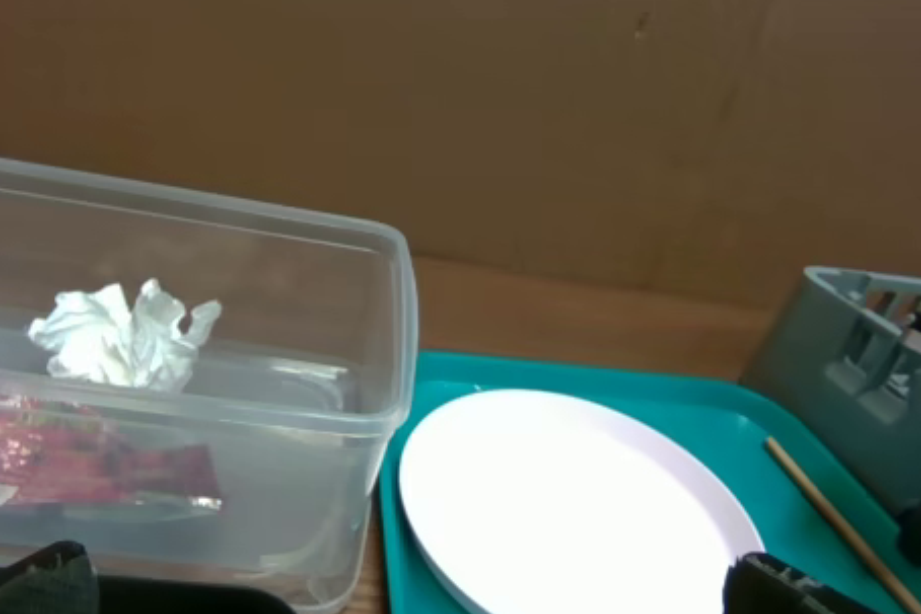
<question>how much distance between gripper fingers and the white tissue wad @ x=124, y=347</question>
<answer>0.273 m, roughly.</answer>
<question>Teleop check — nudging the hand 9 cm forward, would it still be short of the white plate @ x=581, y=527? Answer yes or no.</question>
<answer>yes</answer>
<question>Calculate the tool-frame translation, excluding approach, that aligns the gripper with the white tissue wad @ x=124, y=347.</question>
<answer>Go 0.143 m left and 0.071 m down.</answer>
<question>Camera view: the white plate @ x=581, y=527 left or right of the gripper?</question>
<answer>Right, as far as I can tell.</answer>
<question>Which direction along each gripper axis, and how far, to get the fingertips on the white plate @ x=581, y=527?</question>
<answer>You'd move 0.086 m right, 0.160 m down and 0.192 m forward.</answer>
